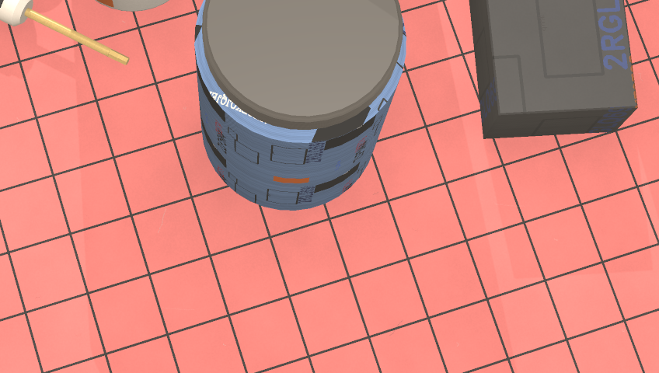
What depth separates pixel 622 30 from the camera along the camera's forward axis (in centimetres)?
69.0

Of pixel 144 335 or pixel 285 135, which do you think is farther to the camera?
pixel 144 335

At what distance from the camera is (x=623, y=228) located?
0.71 metres

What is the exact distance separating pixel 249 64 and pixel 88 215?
173 millimetres

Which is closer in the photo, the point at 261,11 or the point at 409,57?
the point at 261,11

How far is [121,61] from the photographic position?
2.309ft

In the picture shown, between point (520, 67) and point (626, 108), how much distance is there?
0.06 meters

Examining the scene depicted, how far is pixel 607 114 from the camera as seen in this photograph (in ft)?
2.26

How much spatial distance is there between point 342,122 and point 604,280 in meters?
0.20

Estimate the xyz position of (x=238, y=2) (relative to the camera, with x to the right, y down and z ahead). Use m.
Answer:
(-0.037, -0.074, 0.566)

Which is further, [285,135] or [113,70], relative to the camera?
[113,70]

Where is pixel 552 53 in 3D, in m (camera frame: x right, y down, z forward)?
(0.109, -0.065, 0.685)

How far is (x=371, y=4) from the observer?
1.868ft

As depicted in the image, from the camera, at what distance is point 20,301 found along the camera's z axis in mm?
684

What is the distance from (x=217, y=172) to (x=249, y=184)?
3.5 cm

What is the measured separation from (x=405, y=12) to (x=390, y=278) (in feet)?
0.46

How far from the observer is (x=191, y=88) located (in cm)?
71.5

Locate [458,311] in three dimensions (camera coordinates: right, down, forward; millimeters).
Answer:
(64, 62, 697)

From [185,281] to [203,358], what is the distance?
39 millimetres

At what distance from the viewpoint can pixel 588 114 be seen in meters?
0.69

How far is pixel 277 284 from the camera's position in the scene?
694mm
